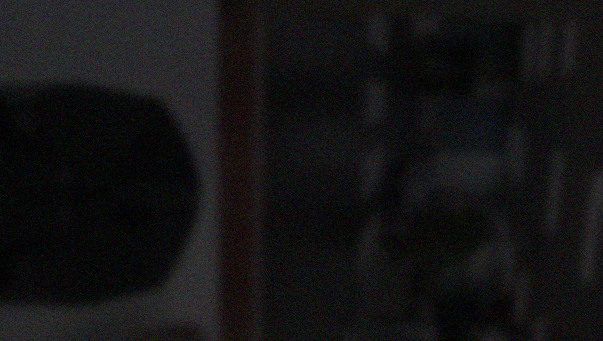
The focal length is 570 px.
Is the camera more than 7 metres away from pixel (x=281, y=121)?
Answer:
no
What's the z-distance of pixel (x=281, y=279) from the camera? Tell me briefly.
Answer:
The depth is 3.97 metres.
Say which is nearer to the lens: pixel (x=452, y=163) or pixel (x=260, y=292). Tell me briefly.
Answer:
Pixel (x=260, y=292) is in front.
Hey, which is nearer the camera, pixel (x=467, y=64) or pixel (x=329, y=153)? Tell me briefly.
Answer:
It's pixel (x=329, y=153).
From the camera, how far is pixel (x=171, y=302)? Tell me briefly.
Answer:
Estimated at 0.50 metres.
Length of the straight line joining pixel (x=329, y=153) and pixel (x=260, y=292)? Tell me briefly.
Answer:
It's about 1.87 metres.
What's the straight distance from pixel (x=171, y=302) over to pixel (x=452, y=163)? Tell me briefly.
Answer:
Approximately 10.95 metres.
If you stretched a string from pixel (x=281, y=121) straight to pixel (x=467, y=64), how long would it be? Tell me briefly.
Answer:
Close to 8.25 metres.
